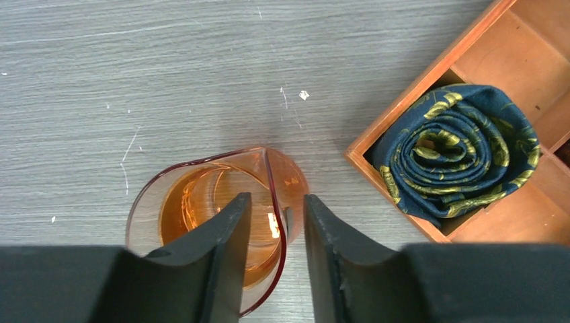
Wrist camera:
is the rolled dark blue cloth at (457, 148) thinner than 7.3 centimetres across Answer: No.
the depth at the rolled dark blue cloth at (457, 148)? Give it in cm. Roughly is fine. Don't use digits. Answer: Twenty centimetres.
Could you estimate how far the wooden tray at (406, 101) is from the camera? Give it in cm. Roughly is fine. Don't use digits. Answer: Nineteen centimetres.
